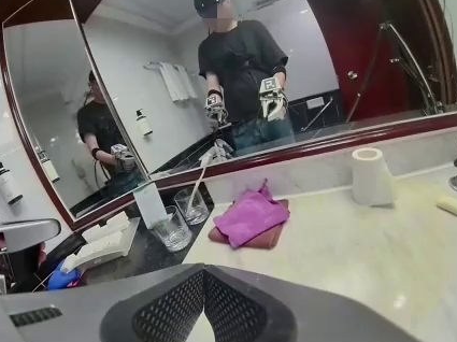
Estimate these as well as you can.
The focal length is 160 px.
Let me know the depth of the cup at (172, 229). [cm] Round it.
Roughly 38 centimetres
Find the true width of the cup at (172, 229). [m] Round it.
Roughly 0.08 metres
